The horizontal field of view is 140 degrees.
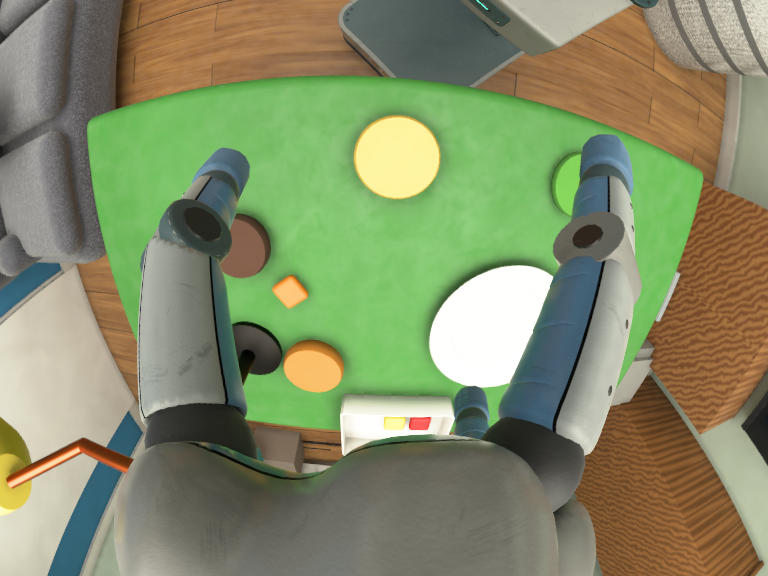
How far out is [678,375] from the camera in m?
1.076

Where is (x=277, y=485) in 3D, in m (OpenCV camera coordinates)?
(-0.016, 0.029, 0.038)

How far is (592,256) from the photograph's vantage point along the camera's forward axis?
0.201 feet

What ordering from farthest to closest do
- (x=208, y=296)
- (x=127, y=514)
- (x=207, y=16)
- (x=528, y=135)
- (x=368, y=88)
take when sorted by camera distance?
(x=207, y=16) → (x=528, y=135) → (x=368, y=88) → (x=208, y=296) → (x=127, y=514)

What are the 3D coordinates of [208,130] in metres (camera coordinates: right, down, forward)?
(-0.248, -0.223, 0.358)

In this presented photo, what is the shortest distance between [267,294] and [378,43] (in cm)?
77.6

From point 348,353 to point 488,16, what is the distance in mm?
564

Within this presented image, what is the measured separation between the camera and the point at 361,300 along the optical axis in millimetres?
495

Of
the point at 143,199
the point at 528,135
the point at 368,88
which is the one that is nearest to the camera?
the point at 368,88

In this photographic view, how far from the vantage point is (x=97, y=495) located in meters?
1.208

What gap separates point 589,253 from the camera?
0.063 meters

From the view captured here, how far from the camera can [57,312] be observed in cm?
113.8

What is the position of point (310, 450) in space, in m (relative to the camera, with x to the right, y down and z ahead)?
(-0.539, 1.193, 2.054)

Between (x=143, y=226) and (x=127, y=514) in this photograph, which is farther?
(x=143, y=226)

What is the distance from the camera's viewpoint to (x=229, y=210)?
0.090 metres

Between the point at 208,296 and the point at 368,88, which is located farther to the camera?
the point at 368,88

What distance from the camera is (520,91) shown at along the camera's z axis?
981 mm

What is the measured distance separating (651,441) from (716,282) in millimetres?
944

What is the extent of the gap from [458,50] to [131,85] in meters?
1.386

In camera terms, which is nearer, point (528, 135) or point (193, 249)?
point (193, 249)

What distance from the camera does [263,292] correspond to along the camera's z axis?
48.7 centimetres

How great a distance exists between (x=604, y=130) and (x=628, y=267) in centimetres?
47.2

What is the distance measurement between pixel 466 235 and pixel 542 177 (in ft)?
0.479
